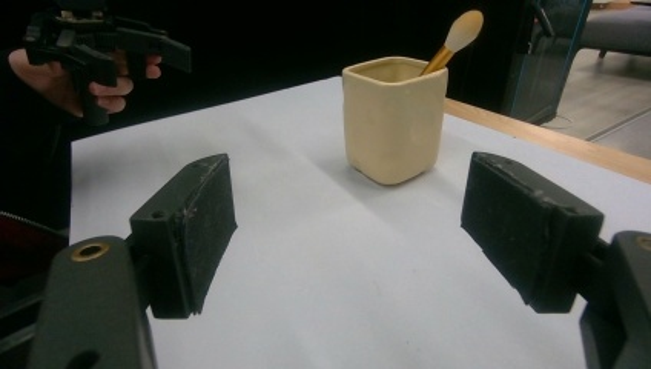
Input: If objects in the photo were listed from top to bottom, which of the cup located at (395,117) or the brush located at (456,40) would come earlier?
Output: the brush
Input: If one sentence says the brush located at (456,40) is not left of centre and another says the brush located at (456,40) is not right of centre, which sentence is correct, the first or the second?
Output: the first
